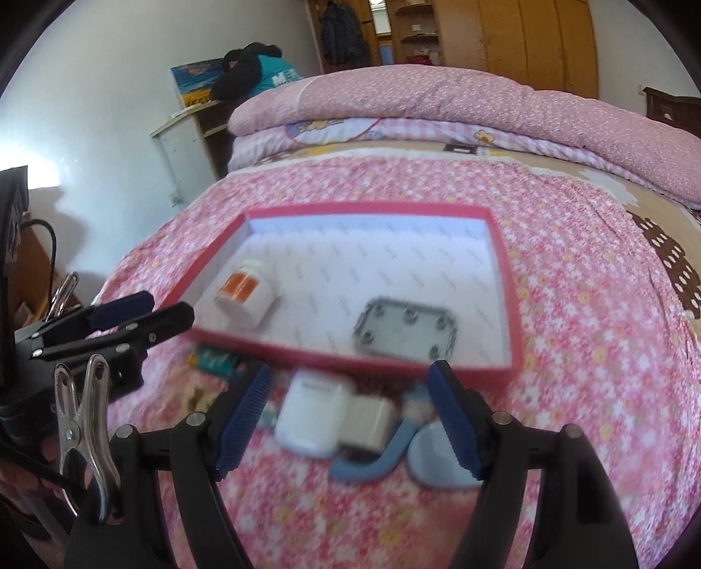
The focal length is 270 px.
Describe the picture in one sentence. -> A gripper is over a bed with a floral sheet, where a shallow box holds a small bottle and a studded plate, with several small items lying in front of it.
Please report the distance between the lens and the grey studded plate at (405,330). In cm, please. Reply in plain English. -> The camera is separated from the grey studded plate at (405,330) by 17.8 cm.
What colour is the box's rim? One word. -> Pink
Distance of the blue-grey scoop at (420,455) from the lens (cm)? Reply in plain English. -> Seen from the camera, the blue-grey scoop at (420,455) lies at a depth of 12.4 cm.
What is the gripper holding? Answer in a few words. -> Nothing, it is open.
